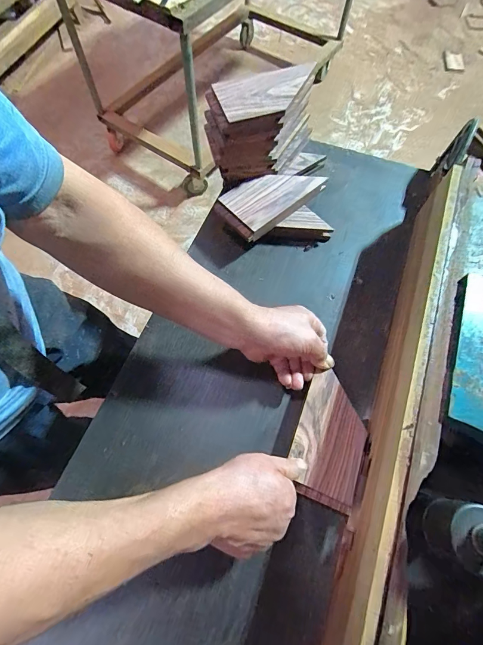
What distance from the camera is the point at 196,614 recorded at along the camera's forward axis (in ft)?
1.13

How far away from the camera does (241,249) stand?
51.7 cm

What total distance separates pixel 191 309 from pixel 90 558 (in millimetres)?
226

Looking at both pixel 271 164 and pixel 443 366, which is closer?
pixel 443 366

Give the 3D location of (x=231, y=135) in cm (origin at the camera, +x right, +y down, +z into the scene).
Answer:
(-1.4, -24.5, 43.3)

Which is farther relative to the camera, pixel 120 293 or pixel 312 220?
pixel 312 220

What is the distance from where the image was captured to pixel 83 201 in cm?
29.9

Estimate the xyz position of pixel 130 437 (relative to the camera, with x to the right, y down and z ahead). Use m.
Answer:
(-0.139, 0.142, 0.411)

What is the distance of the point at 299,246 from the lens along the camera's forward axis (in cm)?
51.9

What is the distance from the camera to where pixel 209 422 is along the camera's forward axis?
428 millimetres

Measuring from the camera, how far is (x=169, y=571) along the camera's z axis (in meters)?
0.36

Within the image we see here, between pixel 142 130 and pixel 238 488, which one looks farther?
pixel 142 130

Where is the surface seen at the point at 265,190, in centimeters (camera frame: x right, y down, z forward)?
(3.4, -19.7, 49.8)

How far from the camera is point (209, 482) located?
304 millimetres

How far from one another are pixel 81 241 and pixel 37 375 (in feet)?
0.62

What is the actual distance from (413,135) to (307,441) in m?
2.23

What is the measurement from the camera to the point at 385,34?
6.913 ft

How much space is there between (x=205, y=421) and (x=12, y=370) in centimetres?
23.1

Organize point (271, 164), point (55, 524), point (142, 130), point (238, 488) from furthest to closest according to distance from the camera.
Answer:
1. point (142, 130)
2. point (271, 164)
3. point (238, 488)
4. point (55, 524)

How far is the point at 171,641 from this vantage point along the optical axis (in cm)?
33.7

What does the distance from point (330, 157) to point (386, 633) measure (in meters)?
0.60

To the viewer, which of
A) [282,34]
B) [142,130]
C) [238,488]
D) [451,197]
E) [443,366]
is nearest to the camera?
[238,488]

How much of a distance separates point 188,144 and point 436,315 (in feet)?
6.02
